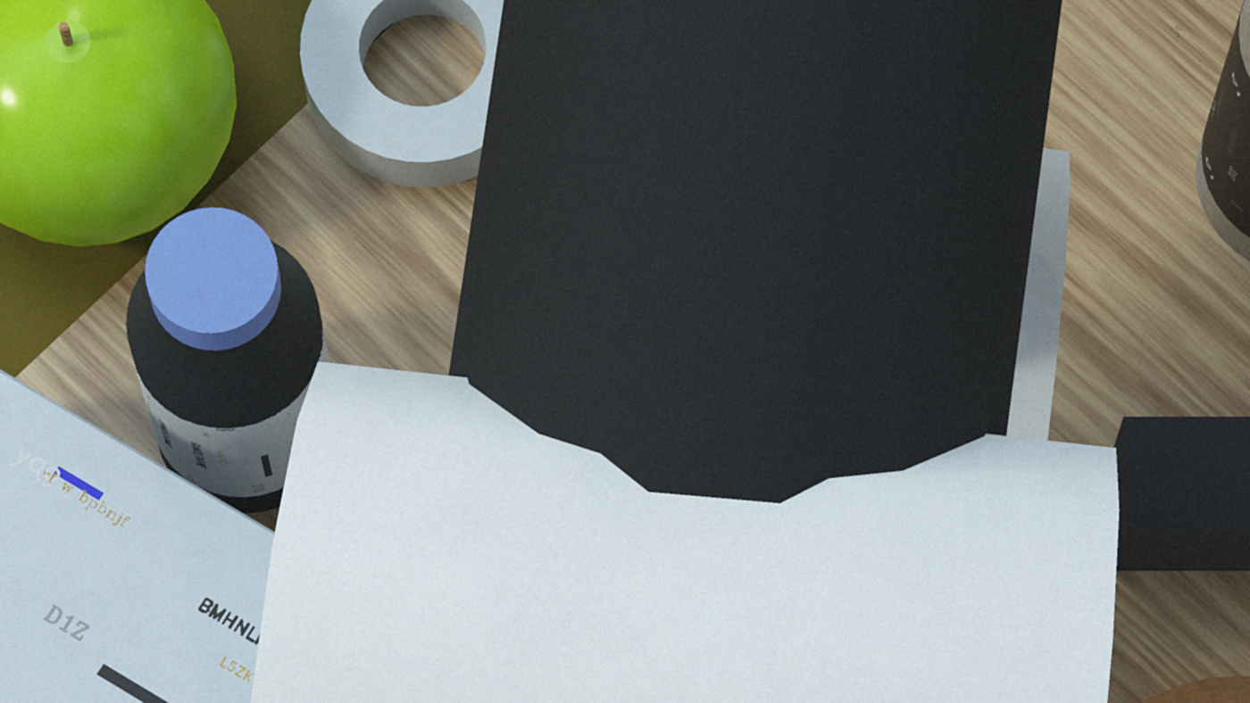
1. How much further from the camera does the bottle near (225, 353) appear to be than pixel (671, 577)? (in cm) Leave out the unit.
49.8
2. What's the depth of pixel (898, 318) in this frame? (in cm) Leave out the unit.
73.6
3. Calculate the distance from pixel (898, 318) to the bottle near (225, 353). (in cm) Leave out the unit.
49.5
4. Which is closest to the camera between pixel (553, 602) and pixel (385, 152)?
pixel (553, 602)
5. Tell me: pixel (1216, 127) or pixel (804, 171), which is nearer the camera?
pixel (804, 171)
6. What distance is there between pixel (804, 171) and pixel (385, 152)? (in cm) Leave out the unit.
59.3
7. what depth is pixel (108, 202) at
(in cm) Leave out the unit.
128.6
